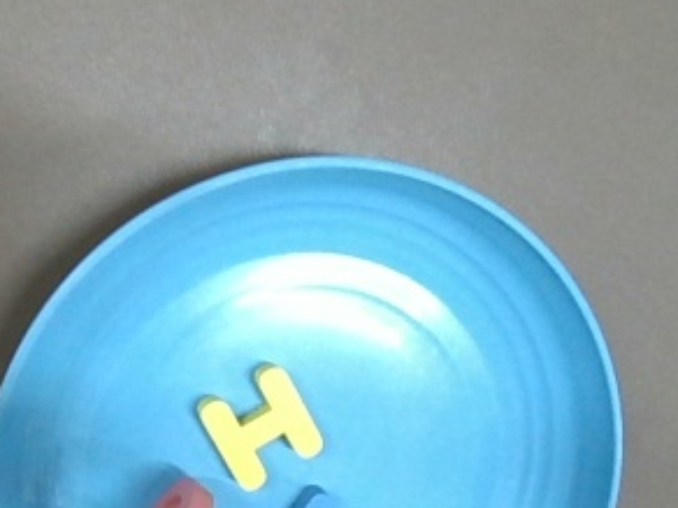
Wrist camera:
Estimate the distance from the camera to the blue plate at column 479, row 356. Estimated at 292 mm.
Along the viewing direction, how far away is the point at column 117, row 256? Roughly 240 mm.
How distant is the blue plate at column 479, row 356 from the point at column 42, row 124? The distance is about 152 mm.
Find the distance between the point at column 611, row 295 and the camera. Looks like 312 mm.
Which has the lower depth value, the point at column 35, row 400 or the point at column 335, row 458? It's the point at column 35, row 400.
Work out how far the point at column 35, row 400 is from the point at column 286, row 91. Estimated: 116 mm.
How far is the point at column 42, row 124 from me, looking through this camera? Close to 252 mm.
